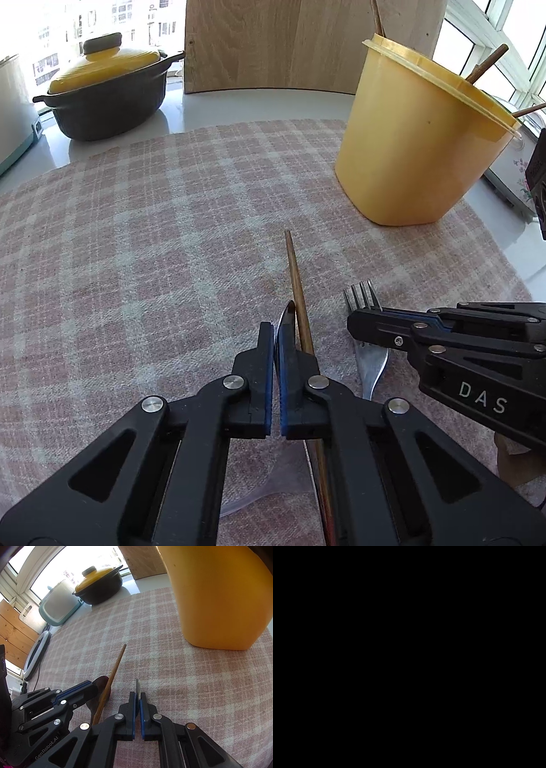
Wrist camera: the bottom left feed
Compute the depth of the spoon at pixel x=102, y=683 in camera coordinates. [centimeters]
Approximately 13.1 centimeters.
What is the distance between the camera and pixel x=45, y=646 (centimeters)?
Depth: 32.9 centimeters.
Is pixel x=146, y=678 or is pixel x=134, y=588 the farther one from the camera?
Pixel x=134, y=588 lies farther out.
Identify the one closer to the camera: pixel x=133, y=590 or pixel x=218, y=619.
It's pixel x=218, y=619.
